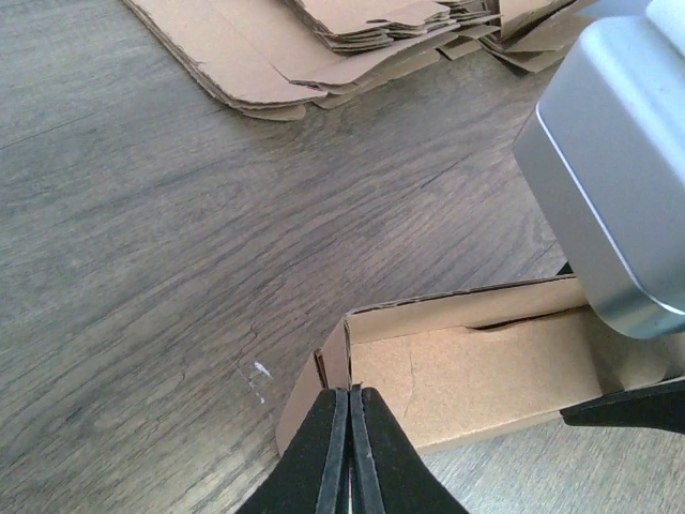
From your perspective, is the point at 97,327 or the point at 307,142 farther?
the point at 307,142

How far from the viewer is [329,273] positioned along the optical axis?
280 millimetres

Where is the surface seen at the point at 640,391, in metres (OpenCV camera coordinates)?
(0.083, 0.037, 0.117)

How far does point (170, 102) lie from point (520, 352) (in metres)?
0.305

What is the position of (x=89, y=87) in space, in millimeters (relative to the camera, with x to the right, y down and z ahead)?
(-190, -128, 306)

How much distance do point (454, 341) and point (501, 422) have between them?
25mm

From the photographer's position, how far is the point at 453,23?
39.8 cm

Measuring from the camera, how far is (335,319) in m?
0.265

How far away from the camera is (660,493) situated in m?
0.263

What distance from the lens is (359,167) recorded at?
332 mm

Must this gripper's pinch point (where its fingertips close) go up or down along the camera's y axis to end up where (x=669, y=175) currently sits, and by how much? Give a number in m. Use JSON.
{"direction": "up", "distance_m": 0.045}

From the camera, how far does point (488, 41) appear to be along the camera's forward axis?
45.2cm

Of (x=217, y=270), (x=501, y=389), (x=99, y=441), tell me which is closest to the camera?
(x=501, y=389)

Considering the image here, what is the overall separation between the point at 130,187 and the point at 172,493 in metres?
0.186

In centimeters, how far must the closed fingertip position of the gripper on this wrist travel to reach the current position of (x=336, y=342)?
1.8

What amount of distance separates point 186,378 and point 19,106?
0.224 meters

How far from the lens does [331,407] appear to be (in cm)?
8.1

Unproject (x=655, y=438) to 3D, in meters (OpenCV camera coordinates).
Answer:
(0.209, 0.120, 0.281)

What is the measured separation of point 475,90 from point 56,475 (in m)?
0.442

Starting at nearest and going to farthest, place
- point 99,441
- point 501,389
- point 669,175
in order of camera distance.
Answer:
point 669,175 → point 501,389 → point 99,441

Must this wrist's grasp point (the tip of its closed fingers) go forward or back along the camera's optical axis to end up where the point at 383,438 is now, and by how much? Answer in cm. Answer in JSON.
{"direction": "back", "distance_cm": 2.7}

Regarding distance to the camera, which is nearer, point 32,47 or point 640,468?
point 640,468

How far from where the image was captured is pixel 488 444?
25.0cm

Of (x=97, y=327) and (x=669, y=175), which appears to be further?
(x=97, y=327)

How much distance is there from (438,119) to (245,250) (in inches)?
8.80

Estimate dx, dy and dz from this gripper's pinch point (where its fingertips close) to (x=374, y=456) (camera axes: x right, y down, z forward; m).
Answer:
(0.004, -0.005, -0.032)

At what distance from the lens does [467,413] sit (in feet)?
0.370
